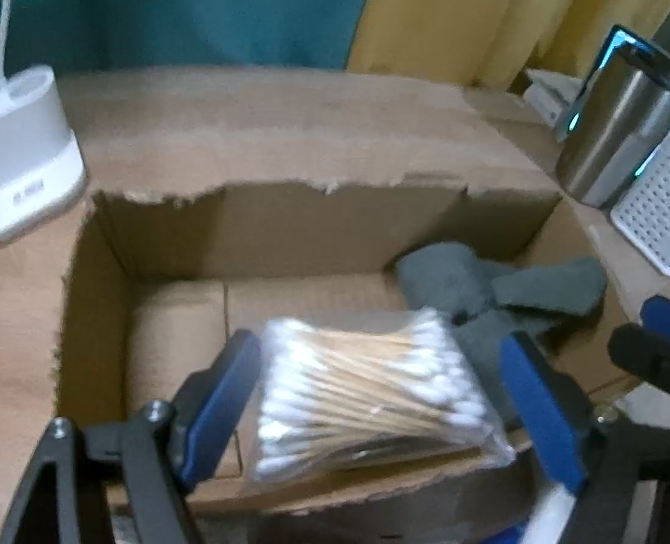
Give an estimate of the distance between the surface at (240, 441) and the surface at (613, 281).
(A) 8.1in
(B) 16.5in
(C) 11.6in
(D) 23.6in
(A) 8.1in
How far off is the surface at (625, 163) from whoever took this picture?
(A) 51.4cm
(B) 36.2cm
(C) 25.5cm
(C) 25.5cm
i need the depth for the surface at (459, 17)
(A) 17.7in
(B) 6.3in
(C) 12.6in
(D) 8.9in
(C) 12.6in
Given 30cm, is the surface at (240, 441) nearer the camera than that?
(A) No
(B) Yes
(B) Yes
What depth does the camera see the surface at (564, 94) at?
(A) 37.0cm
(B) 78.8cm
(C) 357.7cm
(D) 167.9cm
(A) 37.0cm
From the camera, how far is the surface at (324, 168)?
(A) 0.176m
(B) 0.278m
(B) 0.278m
